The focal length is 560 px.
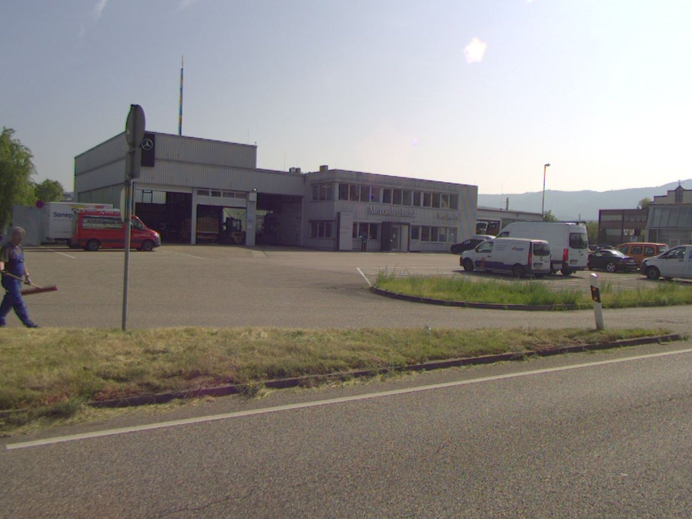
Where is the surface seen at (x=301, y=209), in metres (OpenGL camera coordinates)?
(-4.15, 4.44, -51.06)

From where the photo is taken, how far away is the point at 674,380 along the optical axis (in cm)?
670

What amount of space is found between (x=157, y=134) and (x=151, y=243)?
11.8 m

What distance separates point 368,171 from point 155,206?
29.1 m

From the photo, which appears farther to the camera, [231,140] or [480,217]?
[480,217]

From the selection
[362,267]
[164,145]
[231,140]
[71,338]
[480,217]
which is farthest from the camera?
[480,217]

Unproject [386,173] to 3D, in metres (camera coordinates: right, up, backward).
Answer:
(3.55, 7.40, -50.36)

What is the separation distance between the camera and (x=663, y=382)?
21.9ft

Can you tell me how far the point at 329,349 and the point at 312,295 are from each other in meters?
8.28

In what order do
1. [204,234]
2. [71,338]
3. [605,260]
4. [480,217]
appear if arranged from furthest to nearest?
[480,217] → [204,234] → [605,260] → [71,338]

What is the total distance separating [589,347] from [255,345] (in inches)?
210

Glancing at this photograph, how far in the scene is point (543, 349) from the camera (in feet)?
28.0

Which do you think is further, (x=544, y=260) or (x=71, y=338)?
(x=544, y=260)

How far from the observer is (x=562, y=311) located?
14499mm

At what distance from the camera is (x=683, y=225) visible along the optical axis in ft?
223

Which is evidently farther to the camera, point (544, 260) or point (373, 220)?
point (373, 220)

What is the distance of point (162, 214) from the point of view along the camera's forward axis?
65.6 m

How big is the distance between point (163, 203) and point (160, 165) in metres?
23.3

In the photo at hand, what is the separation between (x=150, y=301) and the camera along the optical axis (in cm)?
1229

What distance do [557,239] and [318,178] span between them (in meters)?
24.5

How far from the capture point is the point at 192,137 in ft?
146

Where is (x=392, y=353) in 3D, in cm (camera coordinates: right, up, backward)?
(59, -114, -712)

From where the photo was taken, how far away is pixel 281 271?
2220 centimetres
